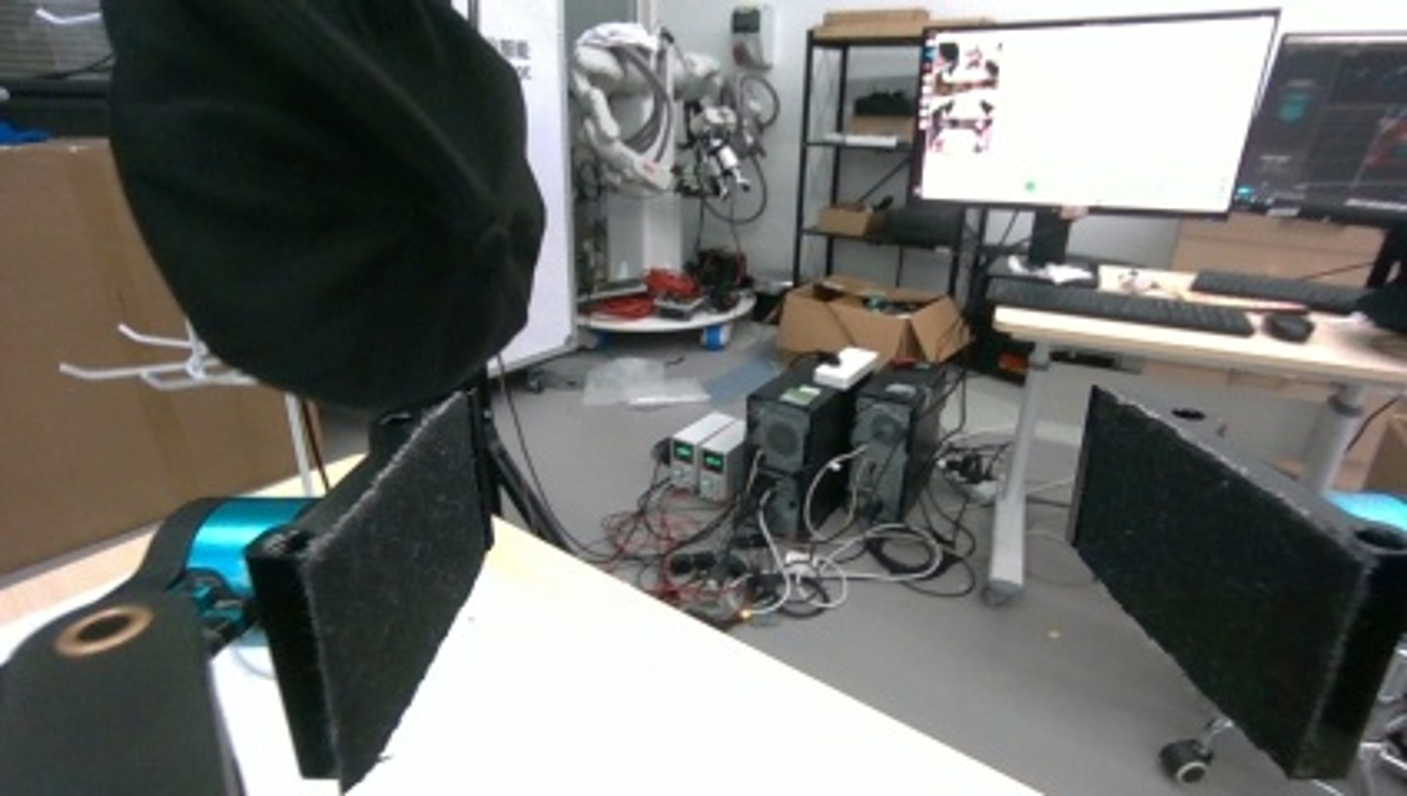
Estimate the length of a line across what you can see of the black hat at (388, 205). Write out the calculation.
Real size ≈ 19.5 cm
Endpoints: (134, 205), (542, 205)
Apparent size = 542 - 134 = 408 px
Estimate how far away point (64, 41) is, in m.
1.978
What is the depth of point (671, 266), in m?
3.162
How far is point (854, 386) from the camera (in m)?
1.721
